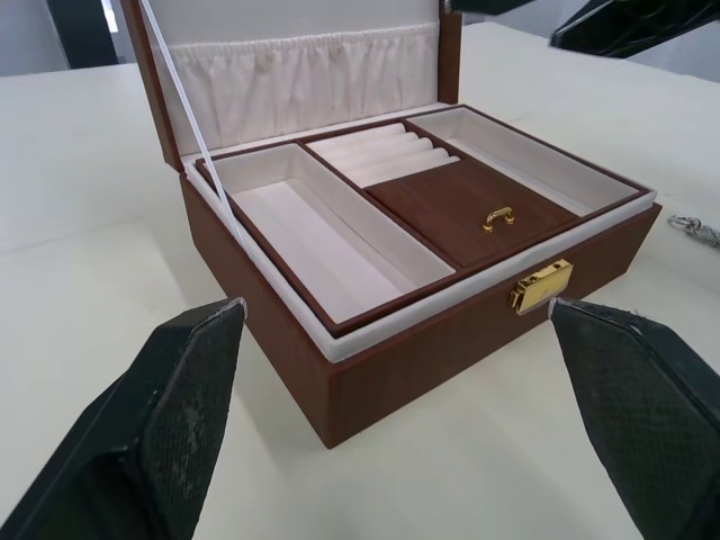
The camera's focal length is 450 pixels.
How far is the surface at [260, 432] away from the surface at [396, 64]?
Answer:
272 mm
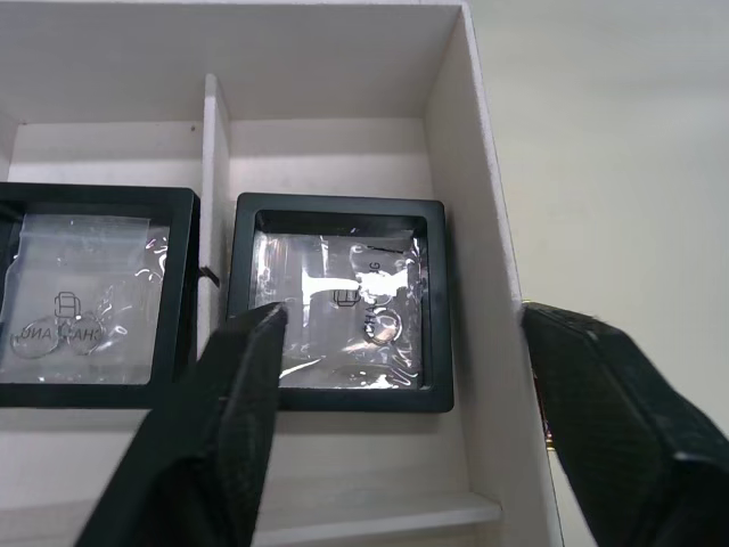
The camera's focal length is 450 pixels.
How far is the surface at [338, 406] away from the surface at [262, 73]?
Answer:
108 mm
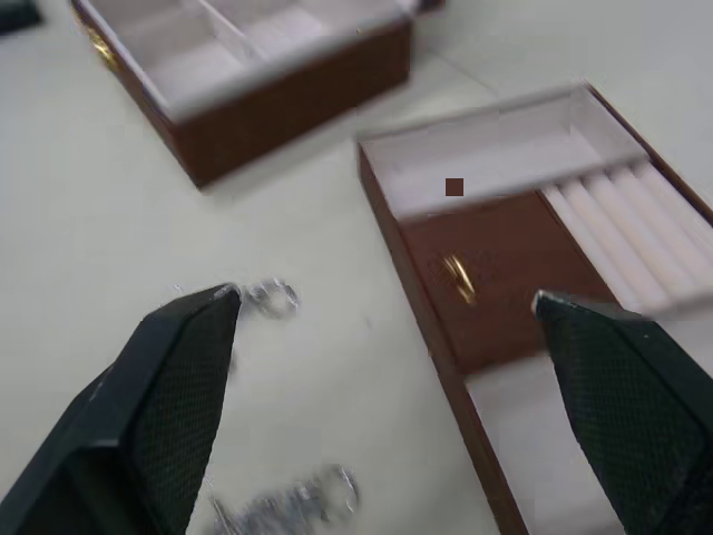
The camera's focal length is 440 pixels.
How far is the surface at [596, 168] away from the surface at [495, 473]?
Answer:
170 mm
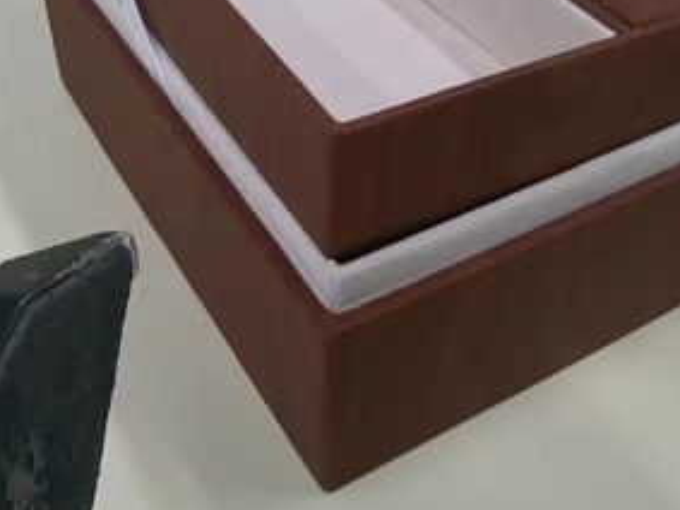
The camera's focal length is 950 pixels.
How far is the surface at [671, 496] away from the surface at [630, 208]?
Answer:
62 mm
